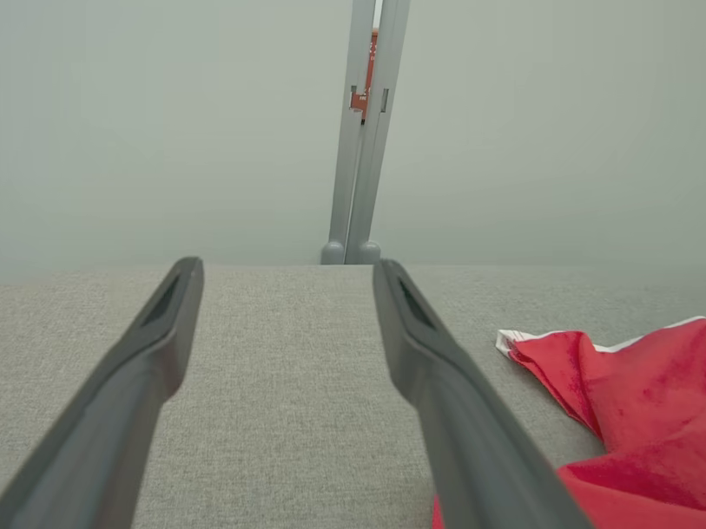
- How far does the spot at 247,362 lie from the point of view of this shot?
A. 29.7 cm B. 13.8 cm C. 20.3 cm D. 9.4 cm
- A
- Check which of the spot at 241,140 and the spot at 139,46 is farther from the camera.
A. the spot at 139,46 B. the spot at 241,140
- B
- what is distance of the spot at 98,98 to the camera
A. 29.3 cm B. 8.2 cm C. 55.1 cm D. 15.5 cm
- C
- How far into the scene is the spot at 188,171, counting from the camera?
A. 15.6 cm B. 31.5 cm C. 63.6 cm
- C
- What's the camera's distance to the spot at 320,269?
A. 44.7 cm B. 150.2 cm C. 81.9 cm
- A
- What's the length of the vector from the spot at 139,46 to the spot at 241,140?
A. 10.6 cm B. 5.8 cm C. 19.3 cm
- C
- So how far away from us is the spot at 368,502 in this picture?
A. 5.1 cm B. 22.8 cm C. 2.4 cm D. 10.8 cm
- B
- From the spot at 368,502, how far is the spot at 320,269?
A. 15.9 cm B. 25.3 cm C. 40.0 cm D. 63.5 cm
- B
